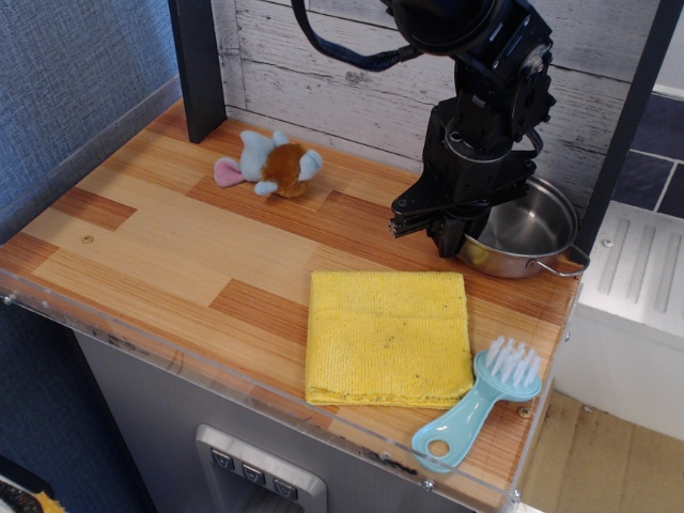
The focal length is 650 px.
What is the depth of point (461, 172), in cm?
38.8
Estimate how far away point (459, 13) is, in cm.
25.2
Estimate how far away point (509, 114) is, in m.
0.342
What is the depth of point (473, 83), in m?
0.355
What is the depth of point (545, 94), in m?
0.350
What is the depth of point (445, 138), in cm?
38.5
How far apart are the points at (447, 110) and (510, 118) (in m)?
0.059
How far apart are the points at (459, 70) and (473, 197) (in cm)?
8.7
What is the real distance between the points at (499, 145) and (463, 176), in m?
0.028
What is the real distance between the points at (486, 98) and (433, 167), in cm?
8.2
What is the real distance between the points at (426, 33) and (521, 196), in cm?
21.0
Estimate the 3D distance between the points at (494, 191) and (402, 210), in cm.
6.2
